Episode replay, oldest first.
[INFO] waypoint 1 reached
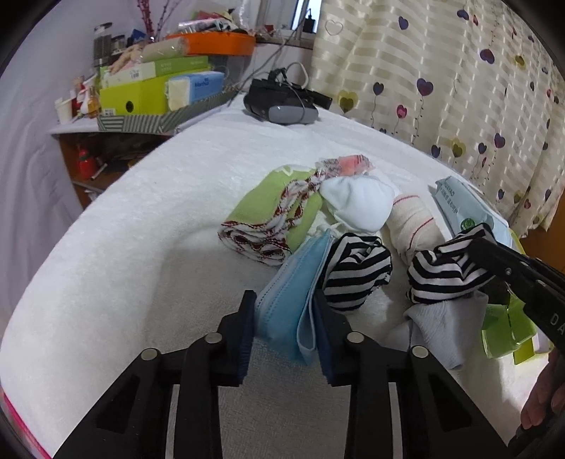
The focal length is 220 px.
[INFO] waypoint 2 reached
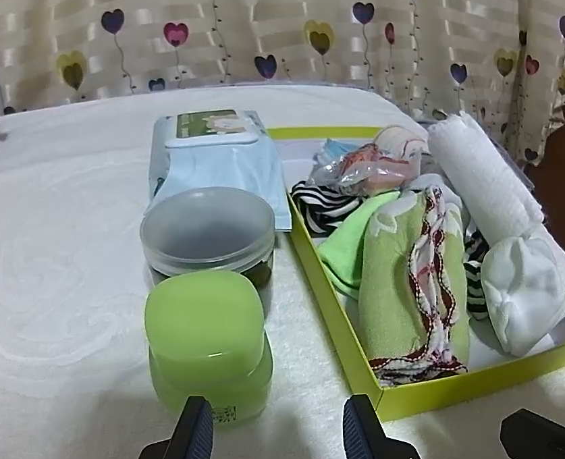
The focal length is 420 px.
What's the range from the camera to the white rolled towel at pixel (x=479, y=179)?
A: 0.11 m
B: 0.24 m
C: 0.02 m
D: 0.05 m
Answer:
B
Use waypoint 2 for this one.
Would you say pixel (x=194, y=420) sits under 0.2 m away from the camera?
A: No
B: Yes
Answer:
B
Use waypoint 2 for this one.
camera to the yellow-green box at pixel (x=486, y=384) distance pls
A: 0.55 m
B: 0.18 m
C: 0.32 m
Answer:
B
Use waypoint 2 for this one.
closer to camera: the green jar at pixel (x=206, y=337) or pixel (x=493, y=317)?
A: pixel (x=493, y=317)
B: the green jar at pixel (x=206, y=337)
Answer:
B
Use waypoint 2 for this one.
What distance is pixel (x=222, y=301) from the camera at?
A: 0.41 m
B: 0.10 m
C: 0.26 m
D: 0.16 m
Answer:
D
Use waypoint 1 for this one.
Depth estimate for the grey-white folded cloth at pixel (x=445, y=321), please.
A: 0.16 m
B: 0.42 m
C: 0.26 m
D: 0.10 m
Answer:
D
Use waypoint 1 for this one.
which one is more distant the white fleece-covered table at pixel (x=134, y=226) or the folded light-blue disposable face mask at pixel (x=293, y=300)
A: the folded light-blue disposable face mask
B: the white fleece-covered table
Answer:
B
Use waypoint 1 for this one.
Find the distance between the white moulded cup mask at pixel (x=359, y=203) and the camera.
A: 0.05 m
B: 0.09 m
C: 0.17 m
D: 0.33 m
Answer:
C
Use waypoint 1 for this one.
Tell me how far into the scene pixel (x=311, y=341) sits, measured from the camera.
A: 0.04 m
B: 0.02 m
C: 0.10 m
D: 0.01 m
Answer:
C
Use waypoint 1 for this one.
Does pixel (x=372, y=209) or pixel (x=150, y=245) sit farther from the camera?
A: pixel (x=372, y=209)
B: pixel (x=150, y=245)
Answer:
A
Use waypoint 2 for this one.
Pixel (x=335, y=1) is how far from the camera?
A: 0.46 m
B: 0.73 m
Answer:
B
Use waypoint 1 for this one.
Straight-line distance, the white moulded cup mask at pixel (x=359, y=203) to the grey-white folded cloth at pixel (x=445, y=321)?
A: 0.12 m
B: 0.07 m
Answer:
A
